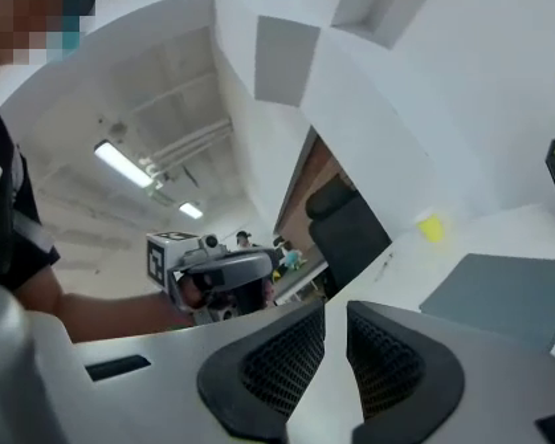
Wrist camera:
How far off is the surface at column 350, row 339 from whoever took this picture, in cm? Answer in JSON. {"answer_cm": 9.6}
